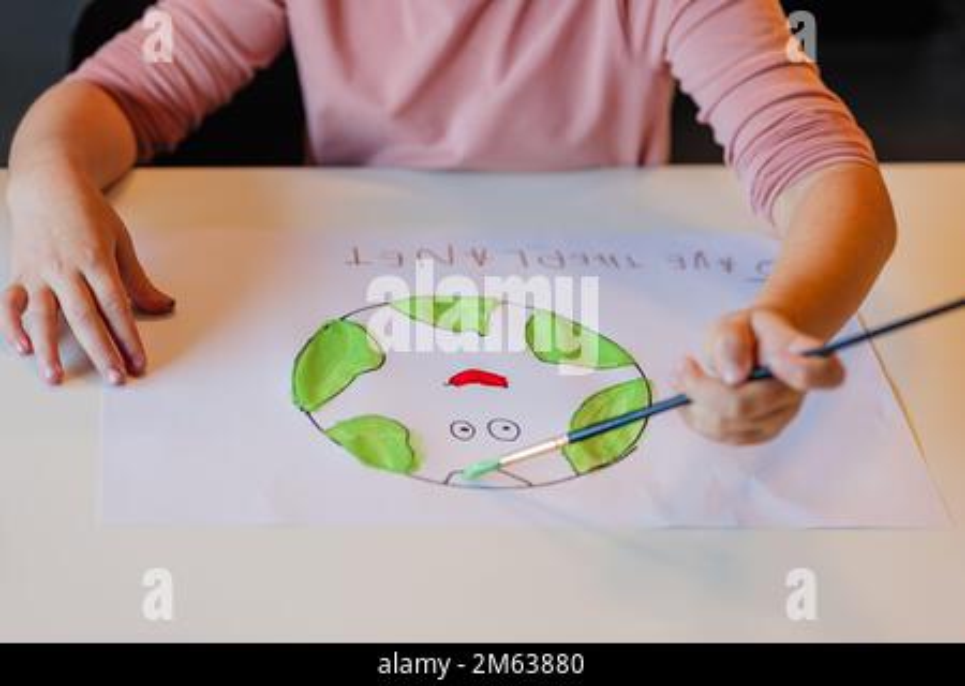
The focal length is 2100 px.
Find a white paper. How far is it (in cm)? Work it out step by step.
Pixel: (309, 479)
Edges: (110, 395), (908, 427)
Apparent size = √((908 - 110)² + (427 - 395)²) = 799 px
Actual size ≈ 40.0 cm
Distance from the camera = focal length · actual size / apparent size = 2100 · 40.0 / 799 = 105.1 cm
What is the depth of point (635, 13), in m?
1.252
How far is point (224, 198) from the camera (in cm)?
121.6
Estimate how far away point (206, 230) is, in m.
1.184
